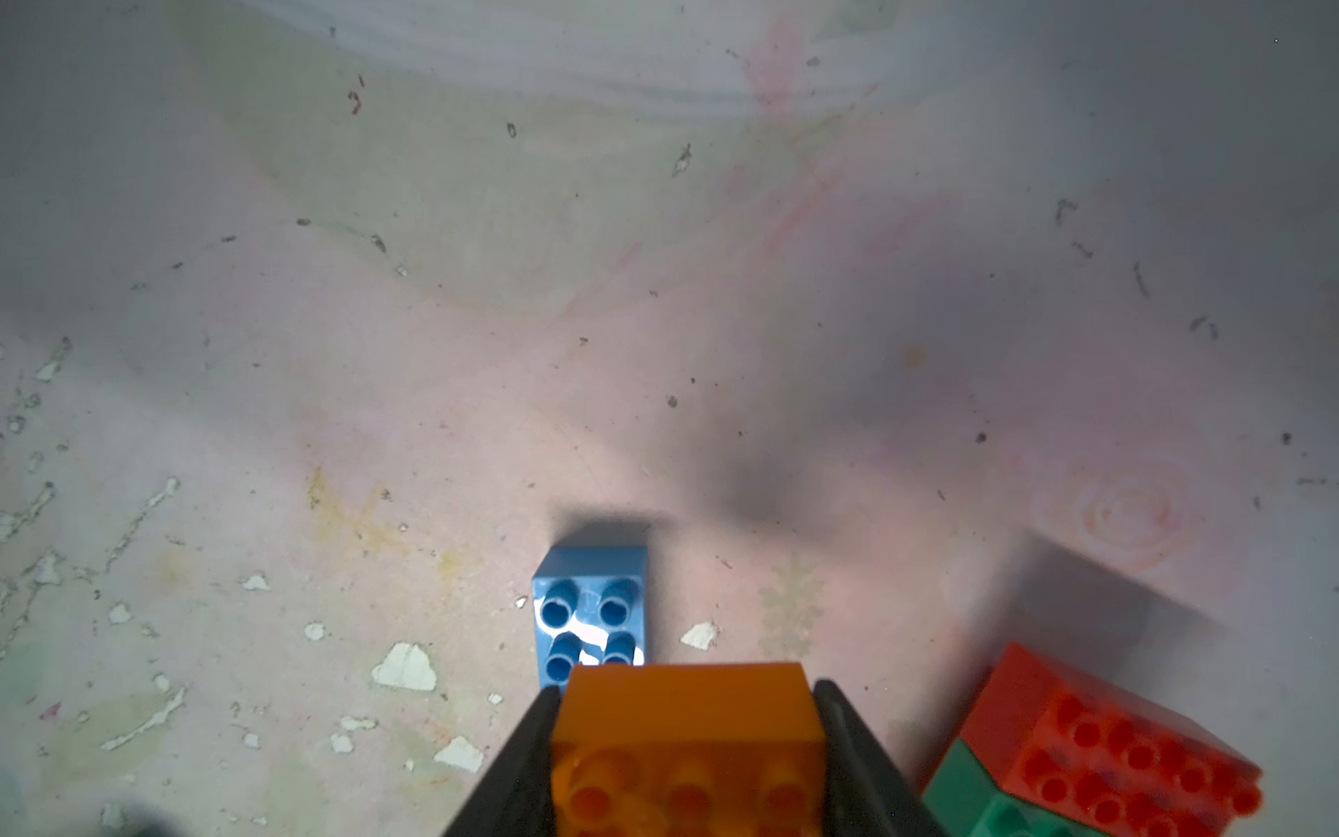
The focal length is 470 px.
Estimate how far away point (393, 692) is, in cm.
16.2
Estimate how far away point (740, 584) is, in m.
0.15
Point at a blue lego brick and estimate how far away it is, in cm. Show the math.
Position in the image: (588, 585)
Endpoints: (535, 617), (644, 617)
Size in pixels = 644 - 535 = 109 px
Actual size ~ 3.0 cm
Depth = focal length * actual size / size in pixels = 470 * 3.0 / 109 = 12.9 cm
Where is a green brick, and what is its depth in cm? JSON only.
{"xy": [973, 809], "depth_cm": 12.7}
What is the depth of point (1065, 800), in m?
0.12
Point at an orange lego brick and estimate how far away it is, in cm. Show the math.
Position in the image: (690, 751)
Endpoints: (551, 750), (825, 750)
Size in pixels = 825 - 551 = 274 px
Actual size ~ 4.2 cm
Depth = focal length * actual size / size in pixels = 470 * 4.2 / 274 = 7.2 cm
